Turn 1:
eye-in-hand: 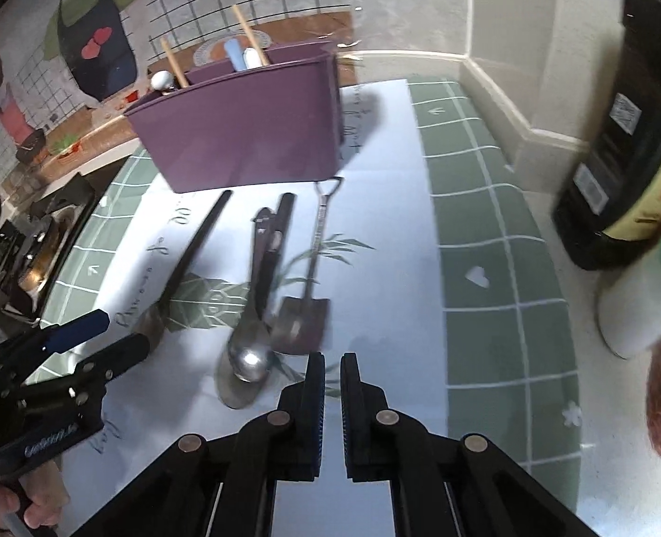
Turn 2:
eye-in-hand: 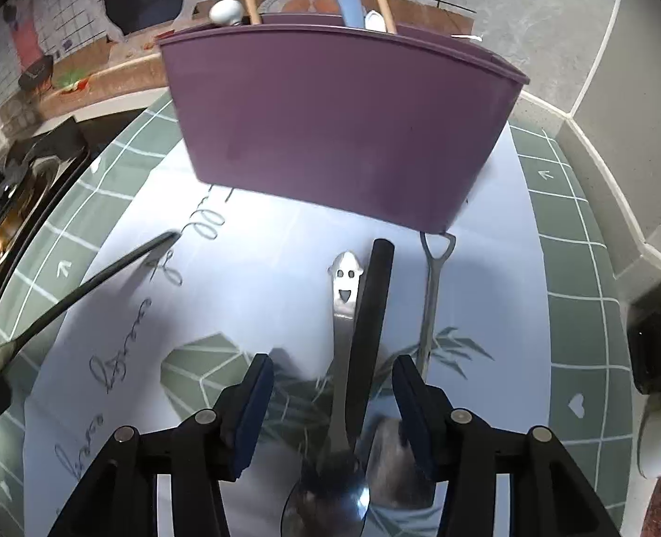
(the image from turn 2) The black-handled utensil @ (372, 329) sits 13.4 cm from the camera.
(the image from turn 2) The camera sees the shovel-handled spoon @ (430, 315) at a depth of 14.2 cm.
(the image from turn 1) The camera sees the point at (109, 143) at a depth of 40.3 cm.
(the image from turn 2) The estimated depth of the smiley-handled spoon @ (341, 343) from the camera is 13.3 cm.
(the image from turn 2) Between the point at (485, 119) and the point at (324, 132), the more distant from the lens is the point at (324, 132).
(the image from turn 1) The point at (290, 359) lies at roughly 16.2 cm from the camera.
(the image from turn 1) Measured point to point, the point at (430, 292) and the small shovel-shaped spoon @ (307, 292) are 7.8 cm apart.
